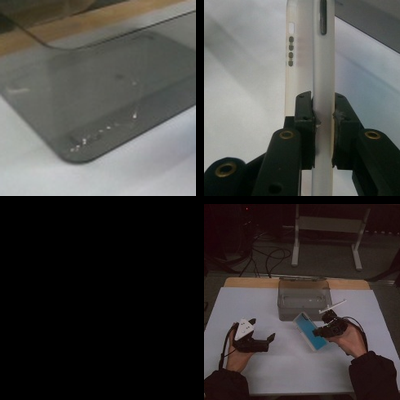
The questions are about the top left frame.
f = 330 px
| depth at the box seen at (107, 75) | 22.4 centimeters |
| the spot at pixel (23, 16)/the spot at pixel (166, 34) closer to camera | the spot at pixel (166, 34) |
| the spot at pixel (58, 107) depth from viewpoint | 22.7 centimeters |
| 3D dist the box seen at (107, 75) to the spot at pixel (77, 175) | 8.0 centimeters |
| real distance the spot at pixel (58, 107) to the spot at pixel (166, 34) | 9.1 centimeters |
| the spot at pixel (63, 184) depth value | 24.1 centimeters |
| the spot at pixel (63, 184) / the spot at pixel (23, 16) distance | 19.6 centimeters |
